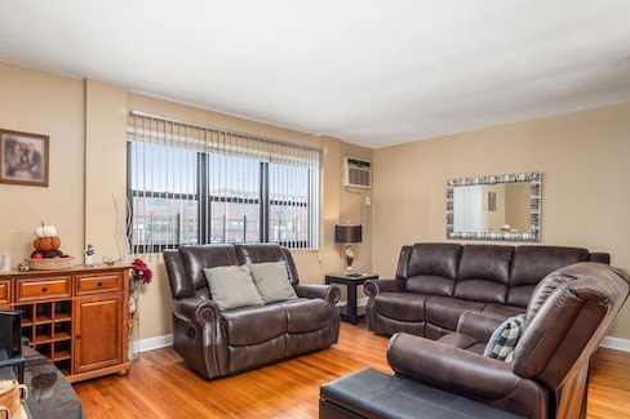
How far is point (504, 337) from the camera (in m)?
1.93
